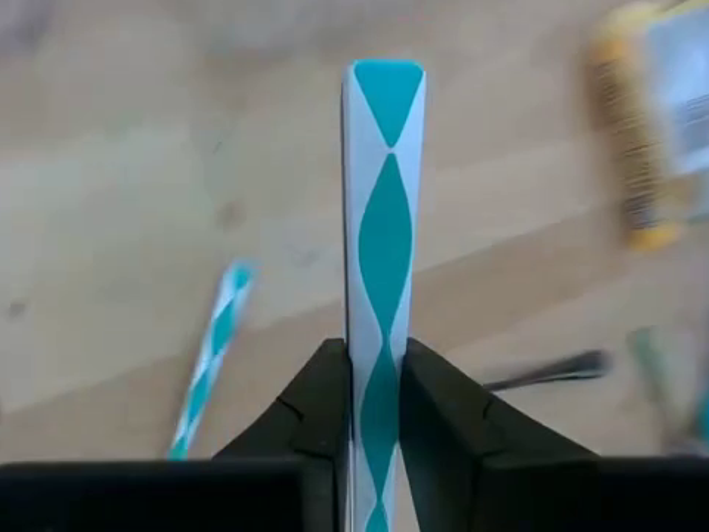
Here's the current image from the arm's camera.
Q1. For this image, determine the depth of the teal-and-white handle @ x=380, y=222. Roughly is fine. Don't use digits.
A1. Eighty-two millimetres.

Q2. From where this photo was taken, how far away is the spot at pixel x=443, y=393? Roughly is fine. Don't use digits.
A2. Seventy-seven millimetres.

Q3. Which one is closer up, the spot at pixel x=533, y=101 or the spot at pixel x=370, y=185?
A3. The spot at pixel x=370, y=185.

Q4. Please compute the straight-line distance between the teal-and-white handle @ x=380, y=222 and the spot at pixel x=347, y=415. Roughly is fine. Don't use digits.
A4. Thirty-four millimetres.

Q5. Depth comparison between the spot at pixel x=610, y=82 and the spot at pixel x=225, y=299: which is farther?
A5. The spot at pixel x=610, y=82.

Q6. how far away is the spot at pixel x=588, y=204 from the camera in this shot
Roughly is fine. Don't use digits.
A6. Three hundred nine millimetres.

